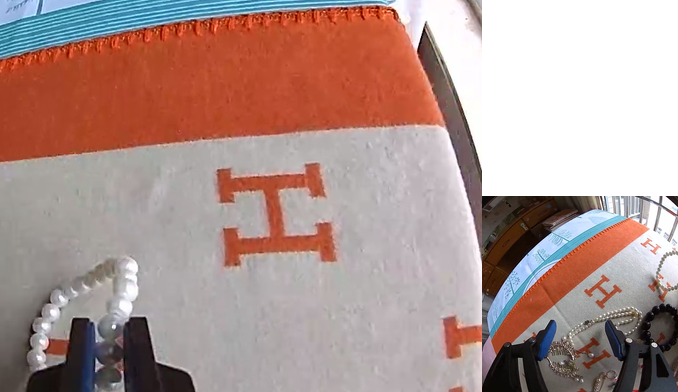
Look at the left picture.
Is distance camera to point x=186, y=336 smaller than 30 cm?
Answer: Yes
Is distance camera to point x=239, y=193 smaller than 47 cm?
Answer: Yes
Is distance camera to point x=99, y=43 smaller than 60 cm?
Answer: Yes
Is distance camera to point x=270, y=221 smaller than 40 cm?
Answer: Yes
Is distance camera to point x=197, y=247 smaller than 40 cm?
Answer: Yes
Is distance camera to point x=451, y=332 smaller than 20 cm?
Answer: Yes
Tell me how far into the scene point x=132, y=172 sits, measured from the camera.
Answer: 20.5 cm
